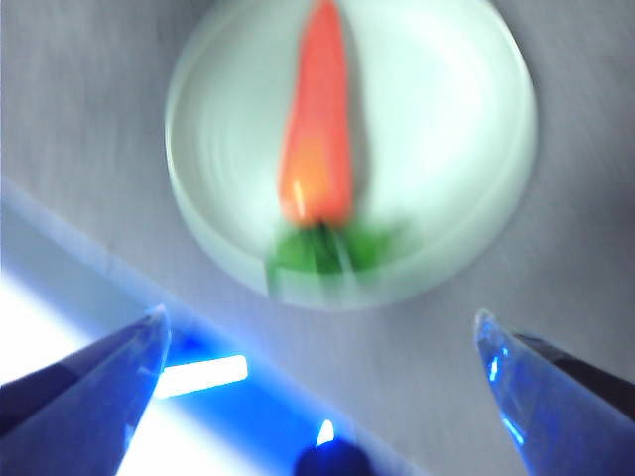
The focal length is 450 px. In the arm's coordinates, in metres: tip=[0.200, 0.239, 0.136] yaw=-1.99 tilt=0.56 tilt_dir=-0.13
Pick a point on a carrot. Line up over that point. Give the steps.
Carrot: pixel (316, 183)
Spot straight below the gripper: (361, 317)
Error right in the picture ≈ -0.019 m
Error up in the picture ≈ 0.066 m
Picture right, in the arm's axes = (cos(yaw), sin(yaw)) = (cos(-1.99), sin(-1.99)) = (-0.407, -0.913)
Picture up, in the arm's axes = (-sin(yaw), cos(yaw)) = (0.913, -0.407)
Move = error right × picture right + error up × picture up = -0.019 × (-0.407, -0.913) + 0.066 × (0.913, -0.407) = (0.068, -0.010) m
Target = tip + move = (0.200, 0.239) + (0.068, -0.010) = (0.268, 0.229) m
Length of the move = √(0.068² + (-0.010)²) = 0.069 m
Lined up before moving (within 0.02 m)? 0.069 ≥ 0.02, so no
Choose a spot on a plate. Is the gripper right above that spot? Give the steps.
Plate: pixel (442, 104)
Spot straight below the gripper: (361, 317)
Error right in the picture ≈ 0.047 m
Error up in the picture ≈ 0.120 m
Picture right, in the arm's axes = (cos(yaw), sin(yaw)) = (cos(-1.99), sin(-1.99)) = (-0.407, -0.913)
Picture up, in the arm's axes = (-sin(yaw), cos(yaw)) = (0.913, -0.407)
Move = error right × picture right + error up × picture up = 0.047 × (-0.407, -0.913) + 0.120 × (0.913, -0.407) = (0.090, -0.092) m
Target = tip + move = (0.200, 0.239) + (0.090, -0.092) = (0.290, 0.147) m
Length of the move = √(0.090² + (-0.092)²) = 0.129 m
Lined up (within 0.02 m)? 0.129 ≥ 0.02, so no
